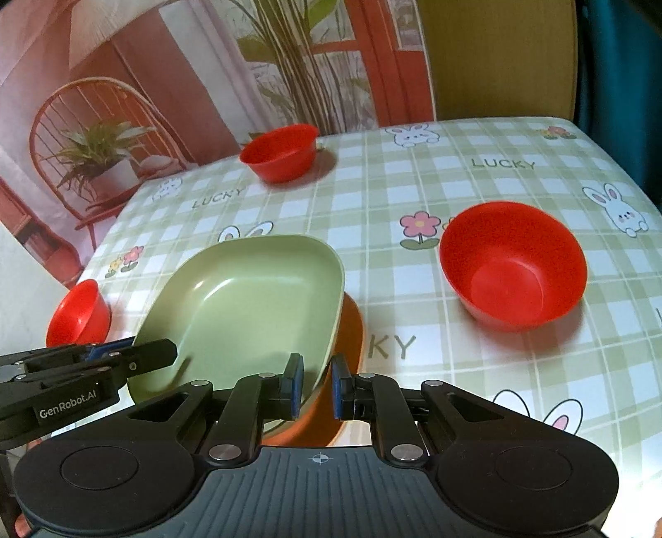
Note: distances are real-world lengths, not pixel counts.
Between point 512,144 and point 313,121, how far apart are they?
0.368 m

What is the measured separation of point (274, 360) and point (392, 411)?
11.6 centimetres

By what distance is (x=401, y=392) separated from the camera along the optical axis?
91 mm

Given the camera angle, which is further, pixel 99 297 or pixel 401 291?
pixel 99 297

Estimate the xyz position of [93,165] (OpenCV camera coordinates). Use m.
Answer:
(-0.552, -0.306, 0.573)

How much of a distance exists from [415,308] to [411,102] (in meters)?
0.424

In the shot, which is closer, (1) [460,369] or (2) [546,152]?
(1) [460,369]

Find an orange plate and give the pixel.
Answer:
(352, 331)

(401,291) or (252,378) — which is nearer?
(252,378)

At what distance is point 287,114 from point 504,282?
0.495 m

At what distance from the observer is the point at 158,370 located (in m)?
0.184

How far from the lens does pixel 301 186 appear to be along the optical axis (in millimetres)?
413

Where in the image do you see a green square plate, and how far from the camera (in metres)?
(248,298), 0.214 metres

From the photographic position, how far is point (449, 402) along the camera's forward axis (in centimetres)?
7.4

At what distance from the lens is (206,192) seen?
0.489 metres

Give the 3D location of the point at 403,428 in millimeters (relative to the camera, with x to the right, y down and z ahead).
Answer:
(20, 32, 64)

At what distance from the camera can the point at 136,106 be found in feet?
1.554

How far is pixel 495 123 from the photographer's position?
1.354 ft

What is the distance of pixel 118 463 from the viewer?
0.147 feet
